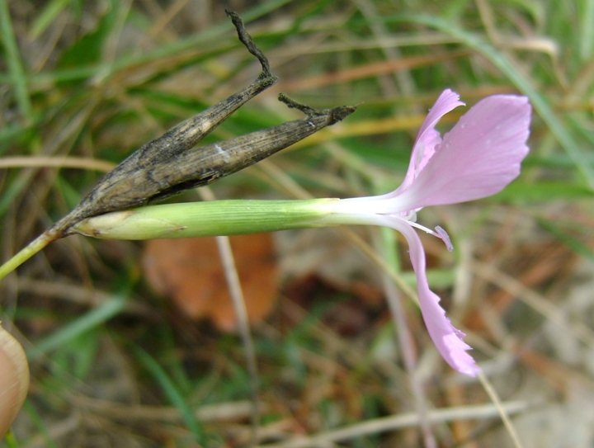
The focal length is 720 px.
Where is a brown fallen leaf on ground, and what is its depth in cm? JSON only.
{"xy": [208, 278], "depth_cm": 12.8}
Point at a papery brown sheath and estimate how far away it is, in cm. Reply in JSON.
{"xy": [191, 162], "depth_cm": 6.5}
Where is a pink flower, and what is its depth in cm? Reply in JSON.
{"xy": [445, 184], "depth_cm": 6.4}
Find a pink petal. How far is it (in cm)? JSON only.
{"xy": [431, 304], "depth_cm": 6.4}
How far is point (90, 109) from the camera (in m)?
0.110
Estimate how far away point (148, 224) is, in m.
0.064
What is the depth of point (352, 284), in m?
0.145
